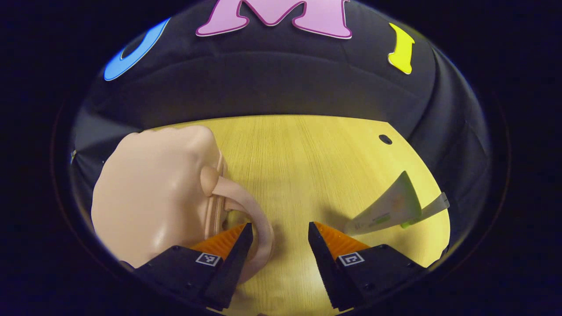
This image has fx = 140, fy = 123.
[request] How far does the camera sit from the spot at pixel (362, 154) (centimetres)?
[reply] approx. 33.7 cm
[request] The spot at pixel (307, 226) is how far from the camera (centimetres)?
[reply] approx. 21.0 cm
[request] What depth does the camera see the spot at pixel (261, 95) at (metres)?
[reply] approx. 0.363 m
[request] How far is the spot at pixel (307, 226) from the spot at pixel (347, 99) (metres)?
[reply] approx. 0.426 m
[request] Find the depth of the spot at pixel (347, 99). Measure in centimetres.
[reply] approx. 37.6 cm
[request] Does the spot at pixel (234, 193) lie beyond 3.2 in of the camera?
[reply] yep
